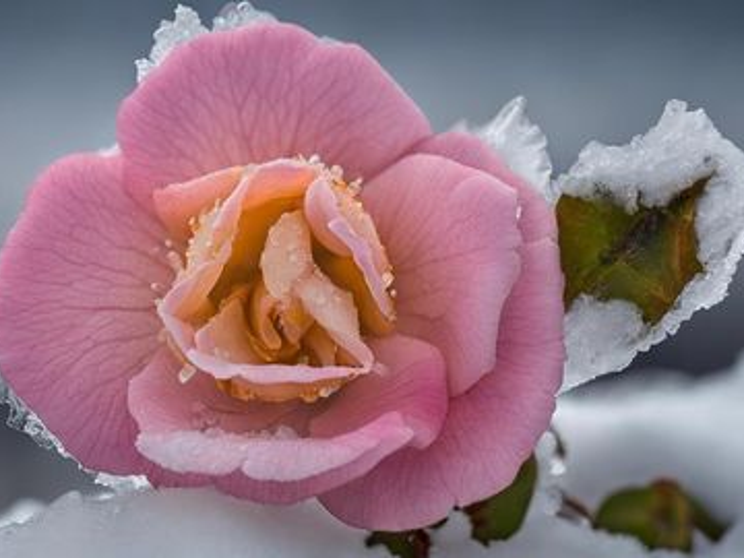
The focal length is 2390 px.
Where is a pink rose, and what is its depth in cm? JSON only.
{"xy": [288, 288], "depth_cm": 28.3}
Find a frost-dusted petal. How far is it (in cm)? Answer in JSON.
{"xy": [81, 308], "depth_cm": 29.0}
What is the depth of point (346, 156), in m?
0.299
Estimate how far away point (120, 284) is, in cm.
29.4
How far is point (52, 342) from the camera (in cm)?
28.7
